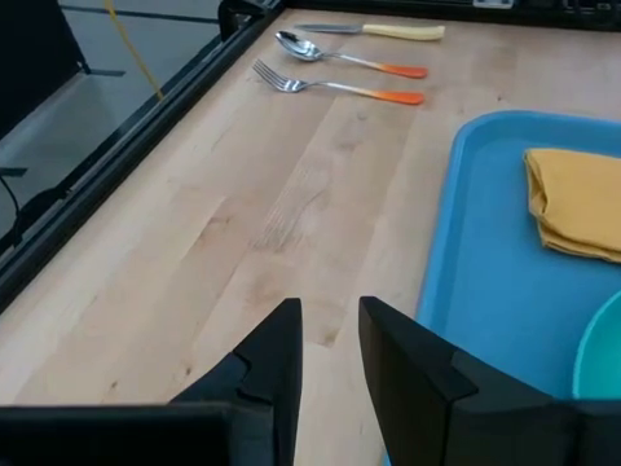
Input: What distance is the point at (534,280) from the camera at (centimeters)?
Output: Around 32.0 cm.
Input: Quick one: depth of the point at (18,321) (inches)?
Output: Looks like 12.4 in.
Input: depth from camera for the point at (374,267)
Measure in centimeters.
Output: Its depth is about 33.6 cm.
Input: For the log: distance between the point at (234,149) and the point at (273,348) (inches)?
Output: The distance is about 15.4 in.
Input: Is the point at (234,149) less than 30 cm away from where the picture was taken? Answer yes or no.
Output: No.
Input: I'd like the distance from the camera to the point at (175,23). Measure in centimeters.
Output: 293.2 cm from the camera.
